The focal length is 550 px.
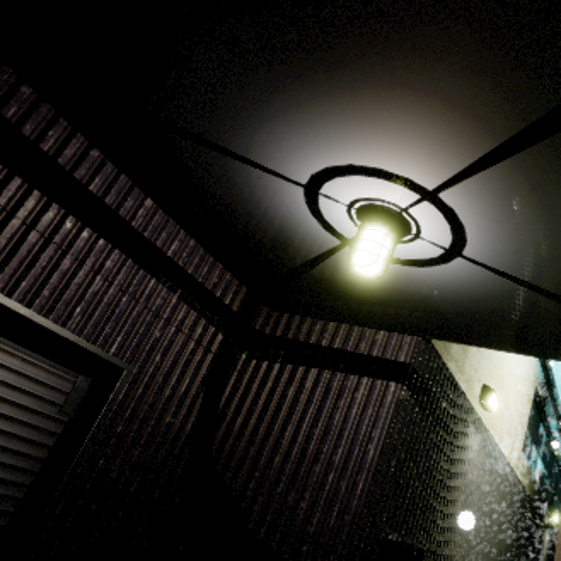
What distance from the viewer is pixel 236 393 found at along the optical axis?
6497mm

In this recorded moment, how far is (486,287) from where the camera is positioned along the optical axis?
412cm

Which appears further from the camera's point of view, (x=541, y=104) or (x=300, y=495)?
(x=300, y=495)

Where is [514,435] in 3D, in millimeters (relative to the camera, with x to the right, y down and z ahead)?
(4554, 3032, 10067)

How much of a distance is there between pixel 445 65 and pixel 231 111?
1526mm

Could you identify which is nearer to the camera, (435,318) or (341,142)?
(341,142)

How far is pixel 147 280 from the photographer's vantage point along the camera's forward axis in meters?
5.39

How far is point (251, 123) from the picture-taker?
11.6ft

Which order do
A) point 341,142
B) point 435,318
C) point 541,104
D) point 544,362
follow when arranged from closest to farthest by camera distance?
point 541,104, point 341,142, point 435,318, point 544,362

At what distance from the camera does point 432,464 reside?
21.1 ft

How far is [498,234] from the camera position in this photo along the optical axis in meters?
3.43

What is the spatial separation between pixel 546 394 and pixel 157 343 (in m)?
10.7

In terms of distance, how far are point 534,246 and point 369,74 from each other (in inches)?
63.8

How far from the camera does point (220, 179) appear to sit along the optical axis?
4.40m

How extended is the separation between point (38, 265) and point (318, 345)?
2.93 meters

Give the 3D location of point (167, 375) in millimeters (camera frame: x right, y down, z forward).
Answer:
(-1054, 933, 5737)

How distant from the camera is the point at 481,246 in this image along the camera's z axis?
364 centimetres

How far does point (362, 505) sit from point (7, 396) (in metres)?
3.12

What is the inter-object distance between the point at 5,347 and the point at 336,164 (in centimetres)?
305

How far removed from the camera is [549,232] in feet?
10.4

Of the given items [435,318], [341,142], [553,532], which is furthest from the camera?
[553,532]

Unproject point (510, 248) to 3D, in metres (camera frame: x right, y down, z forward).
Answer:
(1.58, -0.22, 3.51)

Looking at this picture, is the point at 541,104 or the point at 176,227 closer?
the point at 541,104
